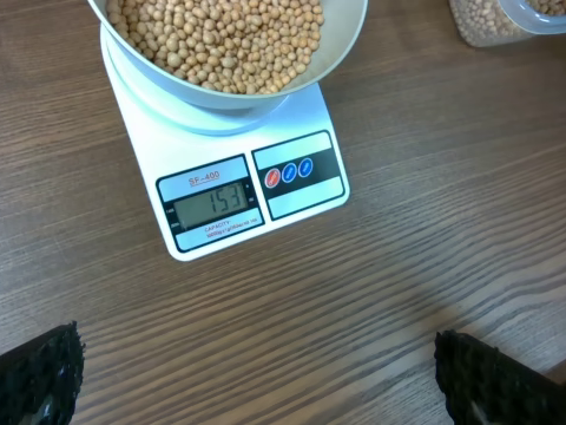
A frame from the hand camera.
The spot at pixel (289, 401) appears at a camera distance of 30.0 centimetres.
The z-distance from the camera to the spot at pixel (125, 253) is 27.2 centimetres.
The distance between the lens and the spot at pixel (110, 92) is 27.9 centimetres.
